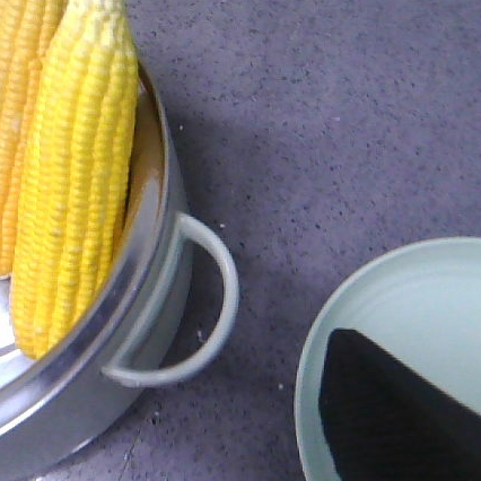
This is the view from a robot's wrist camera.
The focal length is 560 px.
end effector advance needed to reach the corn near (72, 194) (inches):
4.6
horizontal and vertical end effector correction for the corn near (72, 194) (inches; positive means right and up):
-1.4, 0.0
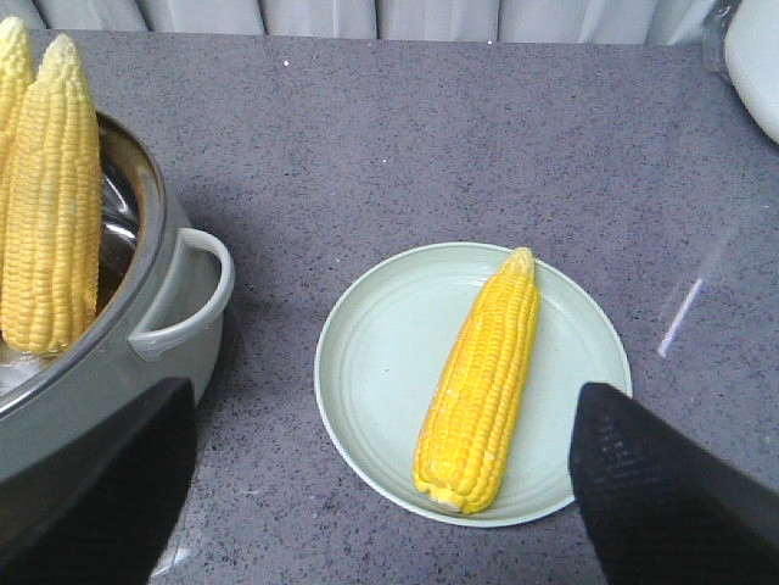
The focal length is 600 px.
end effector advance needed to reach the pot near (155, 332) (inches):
6.2
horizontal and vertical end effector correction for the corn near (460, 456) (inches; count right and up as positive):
1.4, -5.4
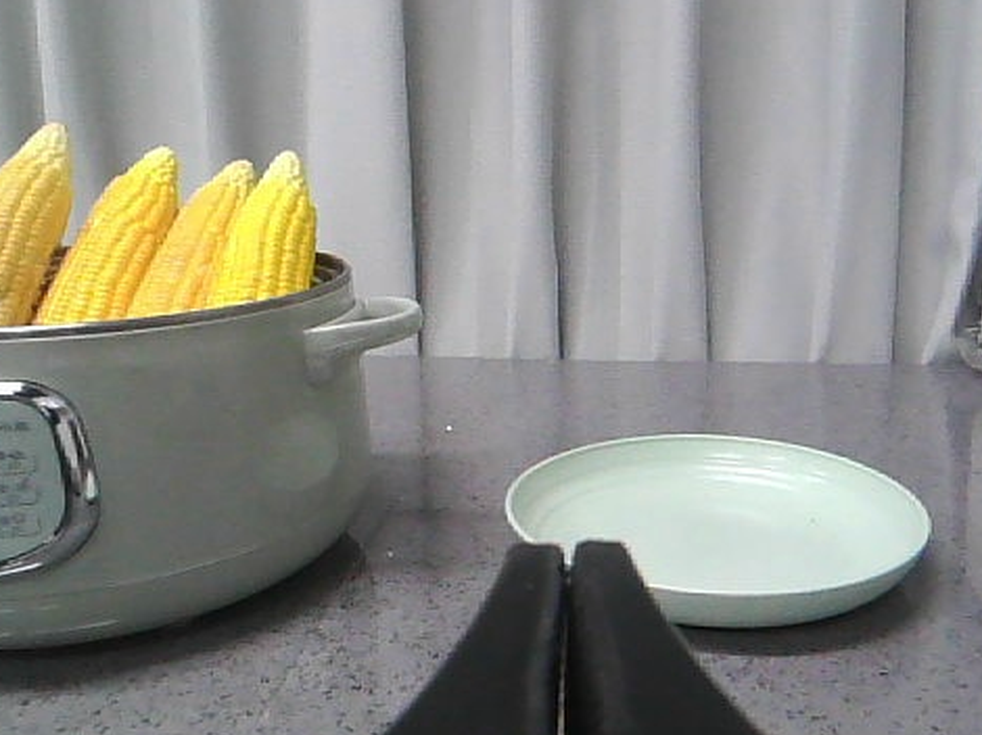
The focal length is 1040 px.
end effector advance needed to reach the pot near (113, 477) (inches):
9.2
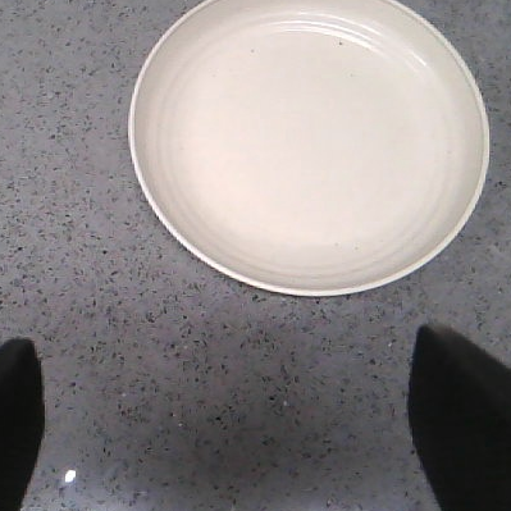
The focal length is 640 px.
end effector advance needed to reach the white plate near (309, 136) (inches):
10.1
